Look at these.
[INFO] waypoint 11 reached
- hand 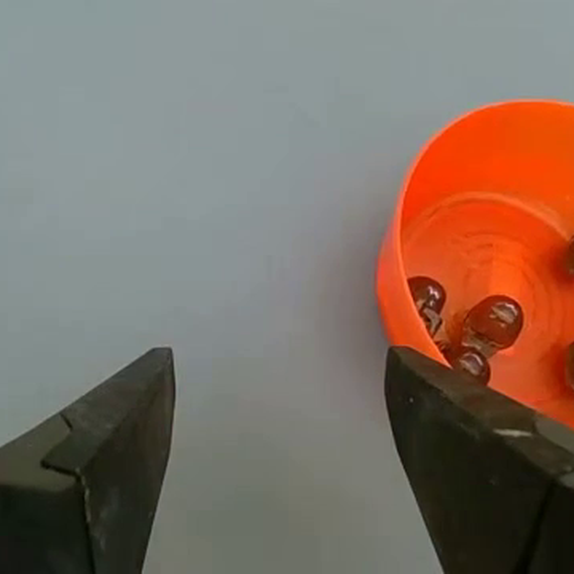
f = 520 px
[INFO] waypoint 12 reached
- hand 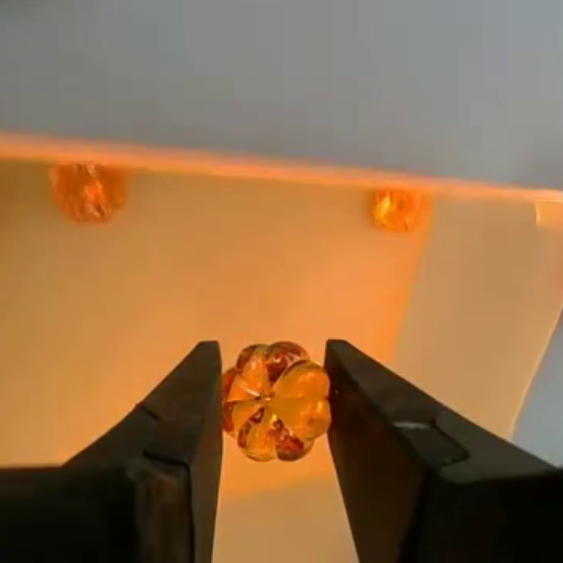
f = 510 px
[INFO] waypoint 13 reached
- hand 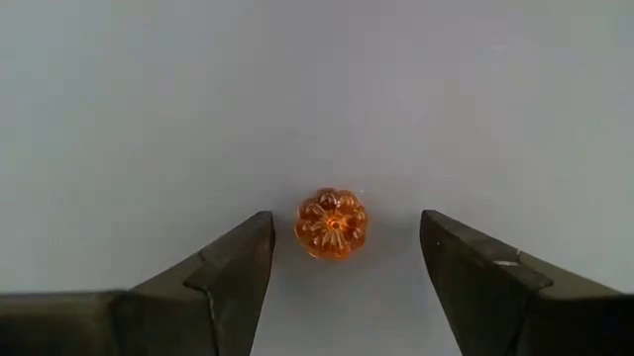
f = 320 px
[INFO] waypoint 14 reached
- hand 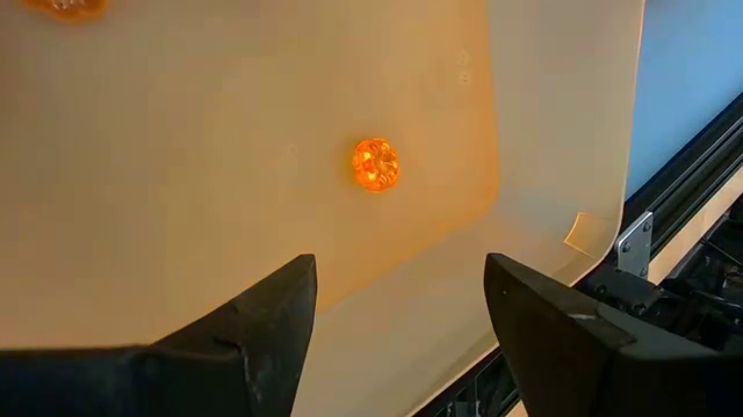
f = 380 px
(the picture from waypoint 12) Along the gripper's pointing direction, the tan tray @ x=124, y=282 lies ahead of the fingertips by 8 centimetres.
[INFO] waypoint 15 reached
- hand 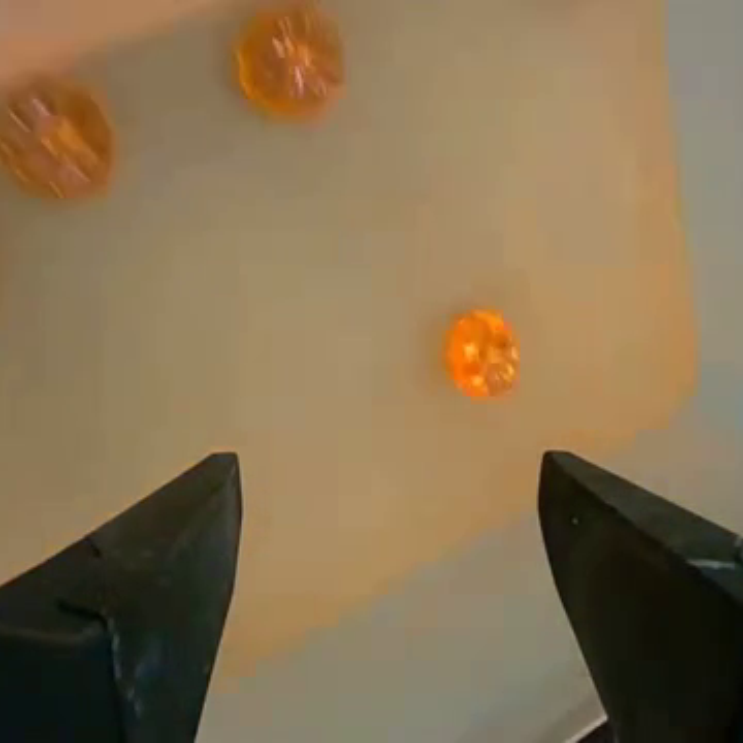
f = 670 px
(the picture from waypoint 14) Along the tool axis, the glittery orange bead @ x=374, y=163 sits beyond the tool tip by 7 centimetres.
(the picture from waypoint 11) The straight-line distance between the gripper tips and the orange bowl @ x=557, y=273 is 15 centimetres.
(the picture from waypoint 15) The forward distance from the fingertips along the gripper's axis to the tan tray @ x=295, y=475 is 7 centimetres.
